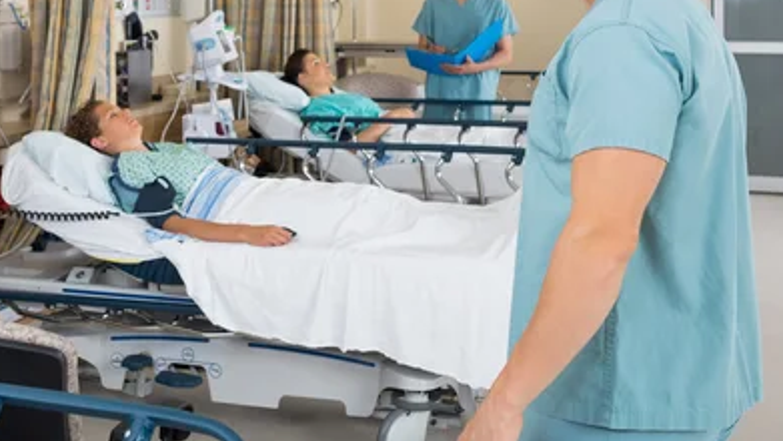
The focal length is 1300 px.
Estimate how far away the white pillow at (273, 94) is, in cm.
619.9
